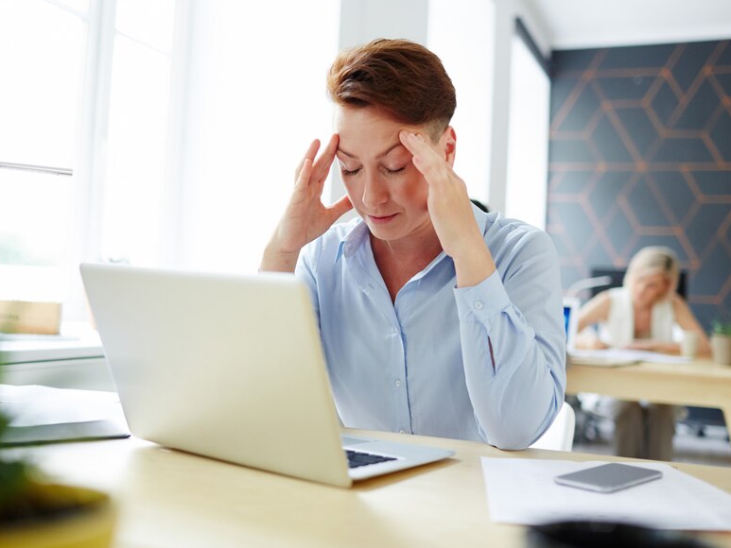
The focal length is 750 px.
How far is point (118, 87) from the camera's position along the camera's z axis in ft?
9.42

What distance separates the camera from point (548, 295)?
1.27 meters

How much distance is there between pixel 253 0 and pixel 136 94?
2.00ft

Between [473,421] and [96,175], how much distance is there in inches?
74.7

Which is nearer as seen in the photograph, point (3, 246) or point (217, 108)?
point (3, 246)

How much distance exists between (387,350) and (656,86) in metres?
5.89

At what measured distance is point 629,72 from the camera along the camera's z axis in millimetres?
6566

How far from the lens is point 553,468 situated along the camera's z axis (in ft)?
2.91

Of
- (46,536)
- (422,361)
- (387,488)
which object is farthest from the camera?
(422,361)

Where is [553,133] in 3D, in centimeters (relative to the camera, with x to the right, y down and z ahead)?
(171, -128, 682)

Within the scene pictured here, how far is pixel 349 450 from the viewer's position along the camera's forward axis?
0.94 meters

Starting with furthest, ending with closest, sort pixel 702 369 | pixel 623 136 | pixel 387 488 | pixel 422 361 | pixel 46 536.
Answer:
pixel 623 136, pixel 702 369, pixel 422 361, pixel 387 488, pixel 46 536

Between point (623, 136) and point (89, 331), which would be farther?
point (623, 136)

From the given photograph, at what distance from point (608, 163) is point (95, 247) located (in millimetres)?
5036

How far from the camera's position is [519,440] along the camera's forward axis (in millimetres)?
1082

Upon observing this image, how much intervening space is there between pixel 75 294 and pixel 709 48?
18.7 ft

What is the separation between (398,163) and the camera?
1.33 m

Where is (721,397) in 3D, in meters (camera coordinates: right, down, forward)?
(1.34, 0.47, 2.83)

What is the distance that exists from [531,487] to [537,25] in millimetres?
6108

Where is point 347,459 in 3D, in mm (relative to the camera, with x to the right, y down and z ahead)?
(-21, 214, 869)

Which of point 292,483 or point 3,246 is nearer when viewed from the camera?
point 292,483

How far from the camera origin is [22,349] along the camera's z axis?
5.62ft

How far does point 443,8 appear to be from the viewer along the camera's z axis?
4.41 m
